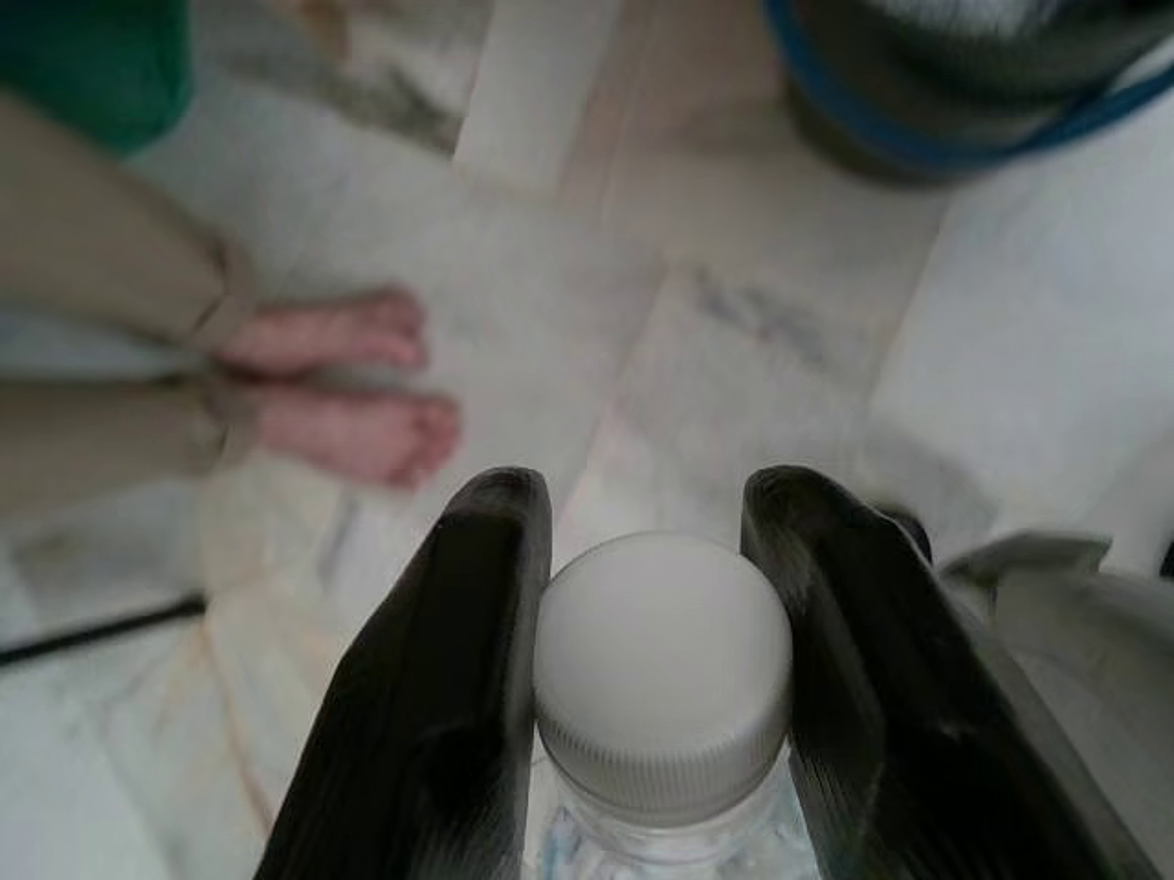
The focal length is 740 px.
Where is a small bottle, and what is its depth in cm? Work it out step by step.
Pixel: (663, 649)
Edge pixels: (537, 710), (788, 705)
Span in pixels = √((788 − 537)² + (710 − 705)²) = 251 px
Actual span ≈ 2.5 cm
Distance = focal length × actual span / span in pixels = 740 × 2.5 / 251 = 7.4 cm
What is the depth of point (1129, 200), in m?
0.552
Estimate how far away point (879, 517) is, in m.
0.078
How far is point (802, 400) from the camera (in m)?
0.604
